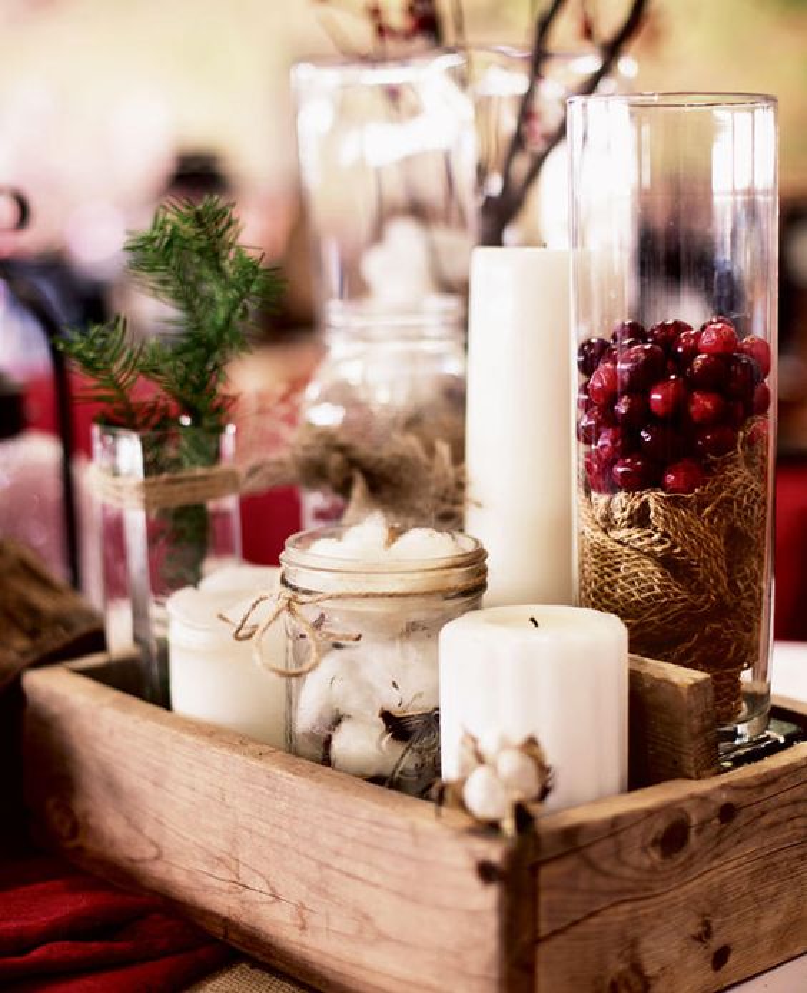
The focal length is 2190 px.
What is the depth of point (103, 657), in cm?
107.2
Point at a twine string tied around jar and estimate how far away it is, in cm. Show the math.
Position in the image: (312, 627)
Edges: (232, 636), (475, 584)
Apparent span = sqrt((475 - 232)**2 + (636 - 584)**2) = 249 px
Physical span ~ 10.0 cm
Depth = focal length * physical span / apparent span = 2190 * 10.0 / 249 = 88.0 cm
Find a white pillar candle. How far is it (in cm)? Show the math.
Position in the image: (520, 422)
Edges: (517, 248), (522, 603)
Apparent span = sqrt((522 - 517)**2 + (603 - 248)**2) = 355 px
Physical span ~ 15.7 cm
Depth = focal length * physical span / apparent span = 2190 * 15.7 / 355 = 96.9 cm
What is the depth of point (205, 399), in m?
1.04
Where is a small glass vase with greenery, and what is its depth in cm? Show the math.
Position in the image: (168, 421)
Edges: (142, 691), (206, 198)
Apparent span = sqrt((206 - 142)**2 + (691 - 198)**2) = 497 px
Physical span ~ 23.7 cm
Depth = focal length * physical span / apparent span = 2190 * 23.7 / 497 = 104.4 cm
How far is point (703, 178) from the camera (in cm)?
88.8
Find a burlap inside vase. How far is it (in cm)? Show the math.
Position in the image: (686, 570)
Edges: (671, 495), (720, 721)
Apparent span = sqrt((720 - 671)**2 + (721 - 495)**2) = 231 px
Physical span ~ 9.4 cm
Depth = focal length * physical span / apparent span = 2190 * 9.4 / 231 = 89.1 cm
